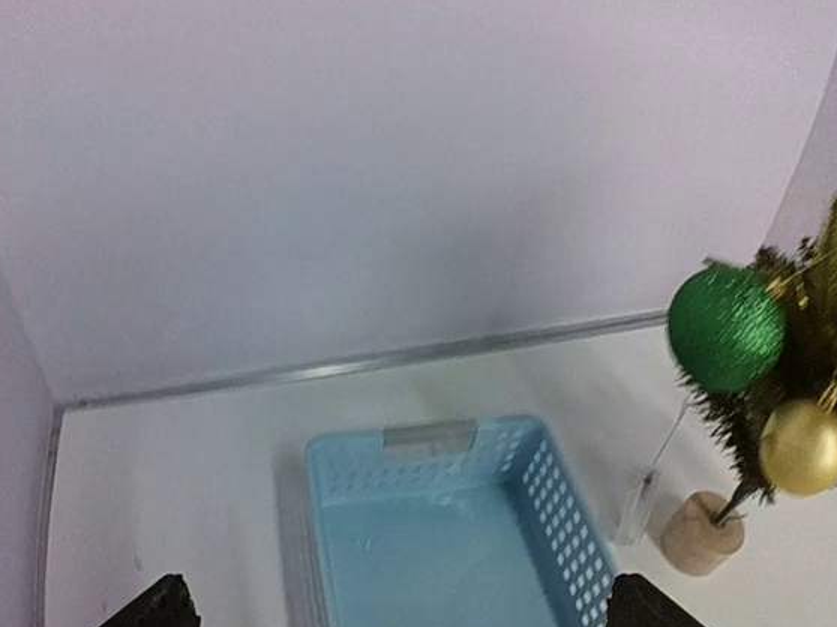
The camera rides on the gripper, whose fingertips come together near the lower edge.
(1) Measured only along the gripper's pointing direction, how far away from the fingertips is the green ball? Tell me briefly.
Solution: About 6.6 inches.
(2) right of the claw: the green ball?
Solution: Yep.
